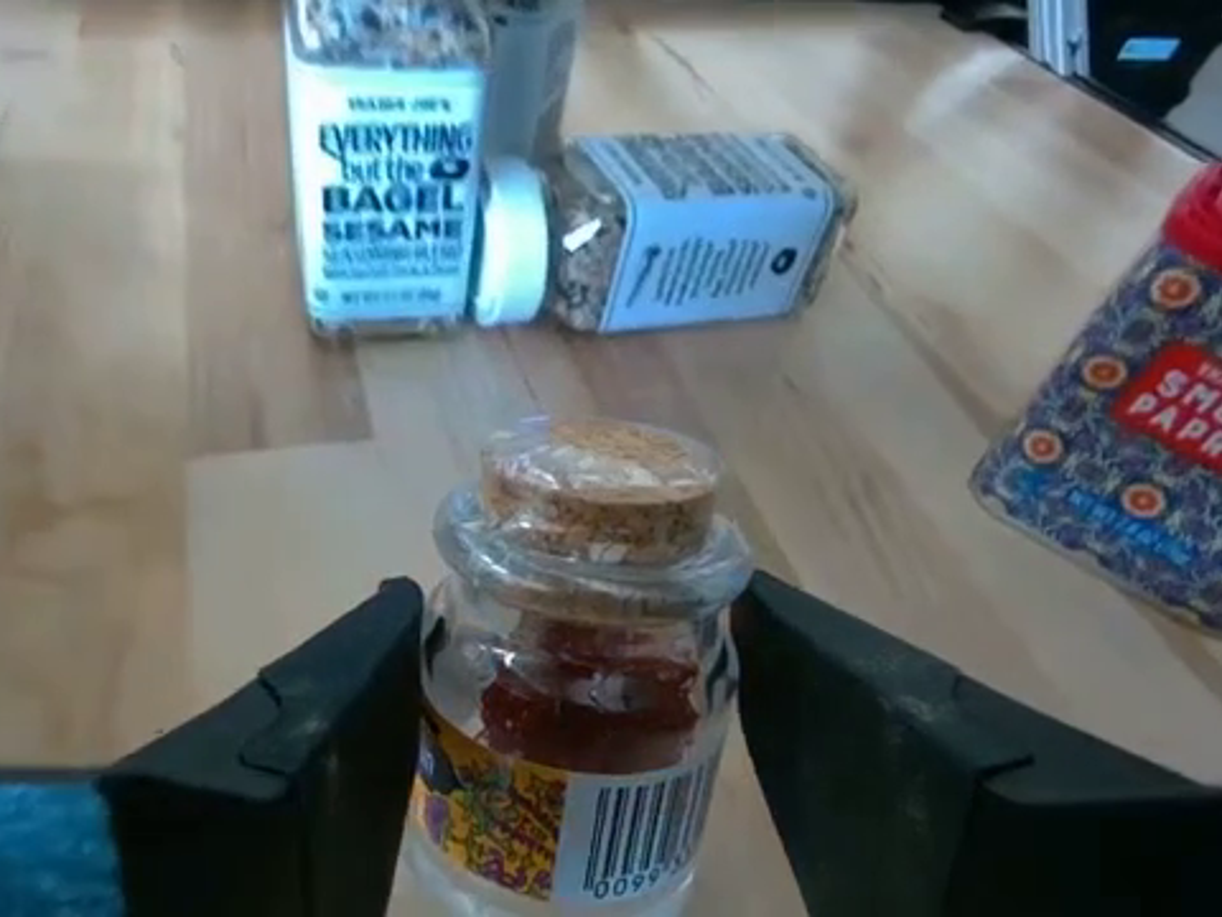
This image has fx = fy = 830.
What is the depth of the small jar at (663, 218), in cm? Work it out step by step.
Physical size: about 5.4 cm
Endpoints: (661, 137), (666, 328)
Size in the image = sqrt((666 - 661)^2 + (328 - 137)^2) = 191 px
Depth = focal length * physical size / size in the image = 830 * 5.4 / 191 = 23.5 cm
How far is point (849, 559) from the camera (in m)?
0.19
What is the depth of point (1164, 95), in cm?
59.9
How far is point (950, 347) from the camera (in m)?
0.26
